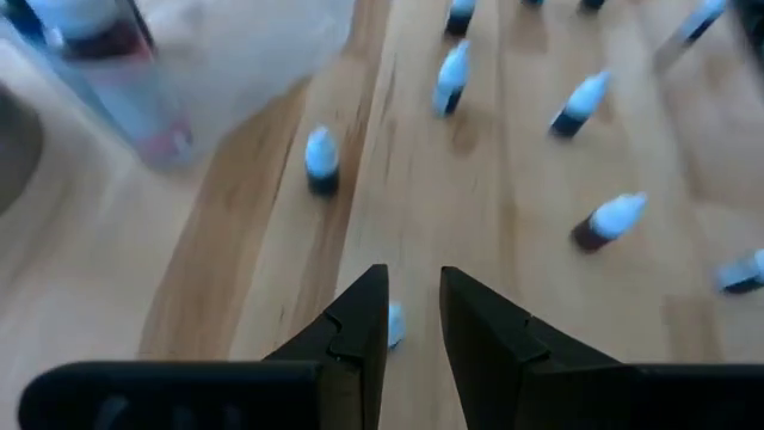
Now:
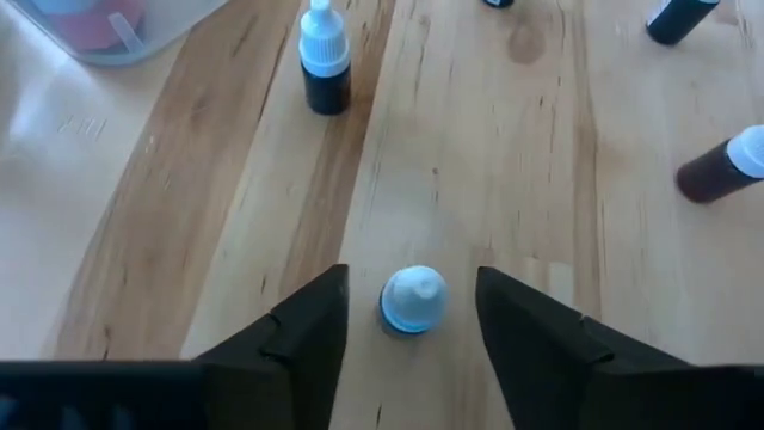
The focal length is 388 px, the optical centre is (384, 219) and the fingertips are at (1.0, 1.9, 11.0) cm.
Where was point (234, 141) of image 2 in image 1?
[256, 217]
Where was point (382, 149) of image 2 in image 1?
[363, 220]
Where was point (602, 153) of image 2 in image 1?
[519, 222]
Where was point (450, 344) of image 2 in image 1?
[414, 355]
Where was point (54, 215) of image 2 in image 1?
[129, 271]
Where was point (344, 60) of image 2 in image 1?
[335, 165]
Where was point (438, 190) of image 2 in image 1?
[403, 248]
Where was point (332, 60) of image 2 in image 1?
[327, 166]
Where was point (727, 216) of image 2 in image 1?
[608, 263]
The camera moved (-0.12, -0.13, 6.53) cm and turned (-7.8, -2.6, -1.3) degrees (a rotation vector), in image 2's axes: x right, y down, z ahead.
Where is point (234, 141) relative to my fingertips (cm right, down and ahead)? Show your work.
Match in image 1: (256, 217)
Lens distortion: small
With the camera's turn undone = (256, 217) rotated by (7.8, 2.6, 1.3) degrees = (275, 161)
Disparity in x = 275 − 234 = 41 px
Pixels from centre = 275 − 384 = -109 px
Depth = (focal length × move right − pixels from centre × move ahead) / disparity = (388 × (-0.12) − (-109) × 6.53) / 41 = (-46.56 − (-711.77)) / 41 = 665.21 / 41 = 16.2 cm
Right of the camera = (x − centre x) × depth / focal length = (234 − 384) × 16.2 / 388 = -6.3 cm
Down from the camera = (y − centre y) × depth / focal length = (141 − 219) × 16.2 / 388 = -3.3 cm
Offset = (right, down, depth) − fingertips = (-6.3, -3.3, 16.2) − (1.0, 1.9, 11.0) = (-7.3, -5.2, 5.2) cm
Between the fingers? no
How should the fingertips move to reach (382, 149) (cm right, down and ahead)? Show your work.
Match in image 1: (363, 220)
Lens distortion: small
With the camera's turn undone = (363, 220) rotated by (7.8, 2.6, 1.3) degrees = (381, 167)
Disparity in y = 167 − 149 = 18 px
Pixels from centre = 167 − 219 = -52 px
Depth = (focal length × move down − pixels from centre × move ahead) / disparity = (388 × (-0.13) − (-52) × 6.53) / 18 = (-50.44 − (-339.56)) / 18 = 289.12 / 18 = 16.1 cm
Right of the camera = (x − centre x) × depth / focal length = (382 − 384) × 16.1 / 388 = -0.1 cm
Down from the camera = (y − centre y) × depth / focal length = (149 − 219) × 16.1 / 388 = -2.9 cm
Offset = (right, down, depth) − fingertips = (-0.1, -2.9, 16.1) − (1.0, 1.9, 11.0) = (-1.1, -4.8, 5.1) cm
Between the fingers? no
